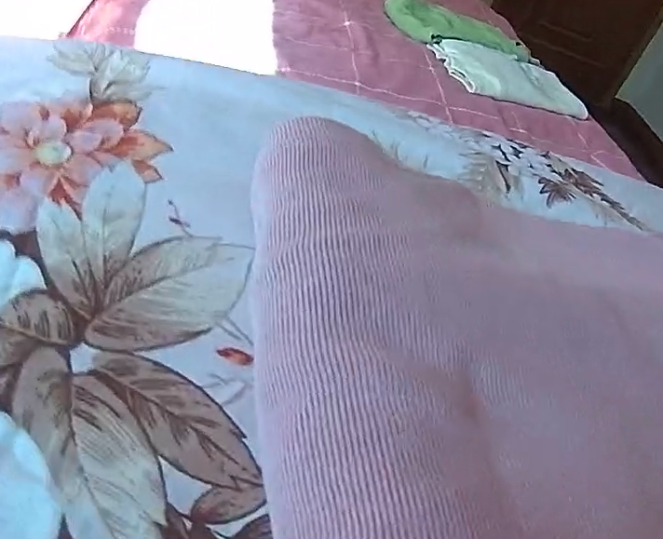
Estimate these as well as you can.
Please identify which of the surface at x=297, y=43 and the pink cover at x=326, y=12 is nearest the camera. Format: JSON

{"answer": "surface at x=297, y=43"}

Give the depth of the surface at x=209, y=213 relative to the camera. (Unit: cm) Format: JSON

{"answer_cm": 26.3}

The surface at x=467, y=408 to the folded pink ribbed garment at x=503, y=394, how far? (Unit: cm) Format: JSON

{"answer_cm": 1.5}

